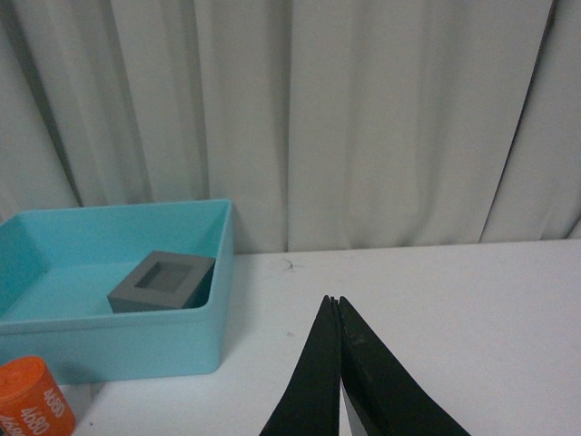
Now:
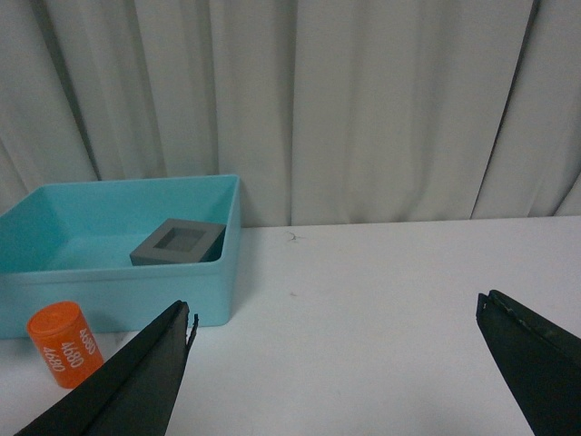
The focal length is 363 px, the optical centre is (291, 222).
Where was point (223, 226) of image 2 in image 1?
[213, 260]
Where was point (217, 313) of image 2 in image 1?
[205, 361]
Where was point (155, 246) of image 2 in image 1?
[137, 285]
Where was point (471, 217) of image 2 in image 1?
[480, 240]
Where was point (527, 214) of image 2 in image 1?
[540, 237]
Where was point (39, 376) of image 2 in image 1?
out of view
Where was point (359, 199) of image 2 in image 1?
[360, 222]
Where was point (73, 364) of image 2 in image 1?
[36, 431]
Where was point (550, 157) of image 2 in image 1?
[565, 177]
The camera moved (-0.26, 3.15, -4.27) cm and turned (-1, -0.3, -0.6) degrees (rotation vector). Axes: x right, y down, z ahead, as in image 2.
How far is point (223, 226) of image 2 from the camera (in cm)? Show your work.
Match in image 1: (213, 260)
Lens distortion: small
With the camera's turn undone = (213, 260) rotated by (1, 0.3, 0.6) degrees = (215, 253)
Parallax in y = 253 − 226 = 27 px
Pixels from centre = 253 − 222 = 31 px
Depth = (focal length × move down − pixels from centre × move ahead) ÷ parallax = (363 × 3.15 − 31 × (-4.27)) ÷ 27 = (1143.45 − (-132.37)) ÷ 27 = 1275.82 ÷ 27 = 47.3 cm
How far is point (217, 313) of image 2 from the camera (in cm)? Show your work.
Match in image 1: (205, 361)
Lens distortion: small
With the camera's turn undone = (205, 361) rotated by (1, 0.3, 0.6) degrees = (206, 353)
Parallax in y = 353 − 313 = 40 px
Pixels from centre = 353 − 222 = 131 px
Depth = (focal length × move down − pixels from centre × move ahead) ÷ parallax = (363 × 3.15 − 131 × (-4.27)) ÷ 40 = (1143.45 − (-559.37)) ÷ 40 = 1702.82 ÷ 40 = 42.6 cm
